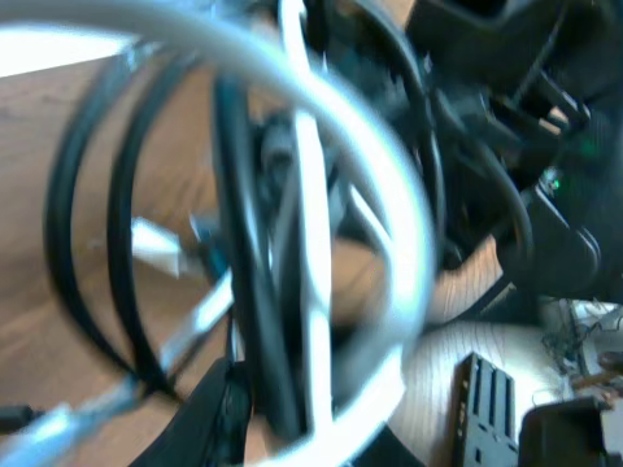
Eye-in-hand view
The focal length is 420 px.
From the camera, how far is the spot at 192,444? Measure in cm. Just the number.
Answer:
5.8
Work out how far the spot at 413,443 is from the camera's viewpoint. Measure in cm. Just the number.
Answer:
43.8
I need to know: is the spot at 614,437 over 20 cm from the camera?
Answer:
yep
